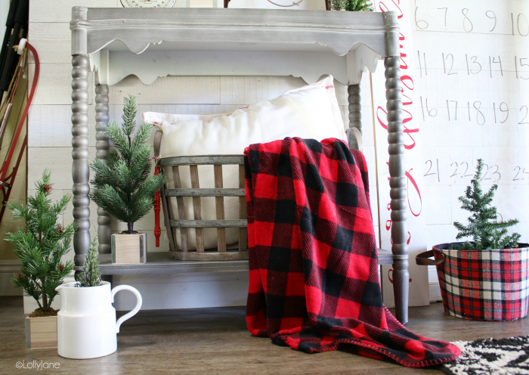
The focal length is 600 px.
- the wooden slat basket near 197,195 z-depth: 1.48 m
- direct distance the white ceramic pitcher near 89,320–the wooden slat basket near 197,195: 0.39 m
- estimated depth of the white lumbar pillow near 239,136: 1.58 m
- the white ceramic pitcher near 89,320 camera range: 1.26 m
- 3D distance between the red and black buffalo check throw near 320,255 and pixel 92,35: 0.77 m
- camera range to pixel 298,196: 1.40 m
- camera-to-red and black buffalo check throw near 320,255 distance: 1.40 m
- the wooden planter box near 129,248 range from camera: 1.48 m
